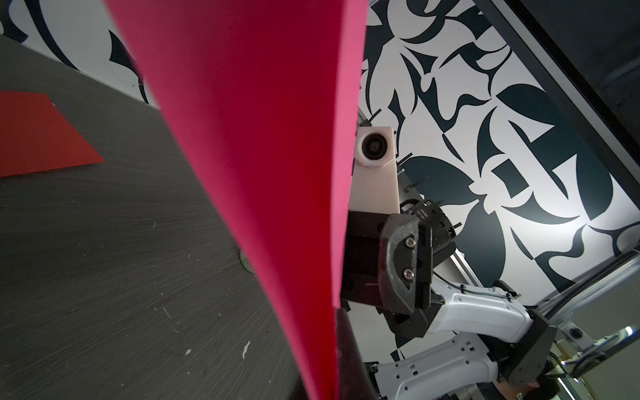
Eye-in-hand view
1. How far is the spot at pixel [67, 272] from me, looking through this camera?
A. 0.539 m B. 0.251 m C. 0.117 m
B.
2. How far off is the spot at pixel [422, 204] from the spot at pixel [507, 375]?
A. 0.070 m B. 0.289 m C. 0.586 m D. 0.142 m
B.
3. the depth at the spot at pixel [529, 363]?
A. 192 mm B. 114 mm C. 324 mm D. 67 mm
C.
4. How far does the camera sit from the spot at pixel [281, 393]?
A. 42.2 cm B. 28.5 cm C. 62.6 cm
A.
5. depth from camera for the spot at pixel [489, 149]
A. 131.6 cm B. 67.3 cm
B.
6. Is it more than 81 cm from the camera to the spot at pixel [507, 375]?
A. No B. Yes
A.
